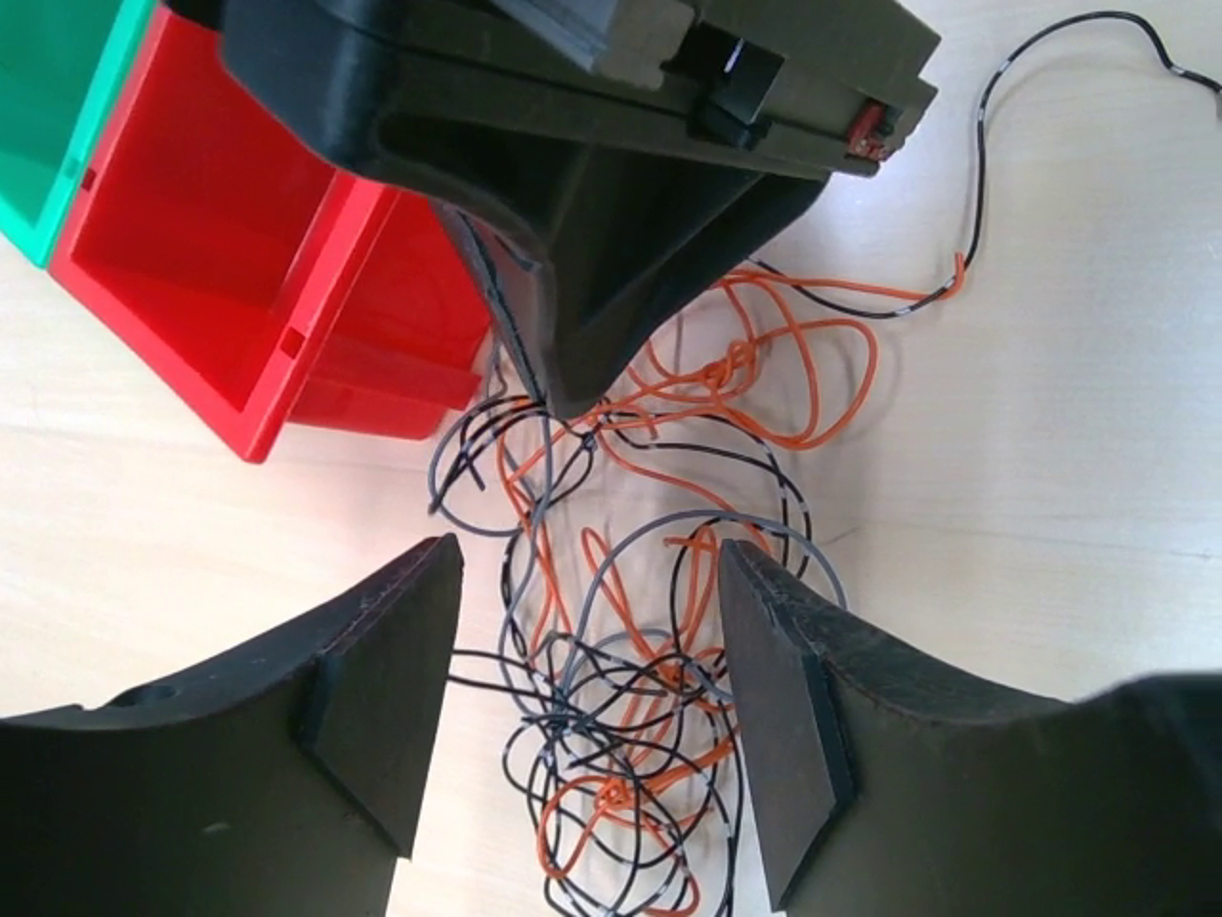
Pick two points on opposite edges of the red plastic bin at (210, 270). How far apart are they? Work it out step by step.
True size ≈ 13.7 cm
Opposite edges: (98, 145), (444, 416)
Size in the image = √((444 − 98)² + (416 − 145)²) = 439 px
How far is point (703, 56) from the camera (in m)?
0.091
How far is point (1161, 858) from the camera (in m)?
0.034
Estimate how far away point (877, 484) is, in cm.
20.6
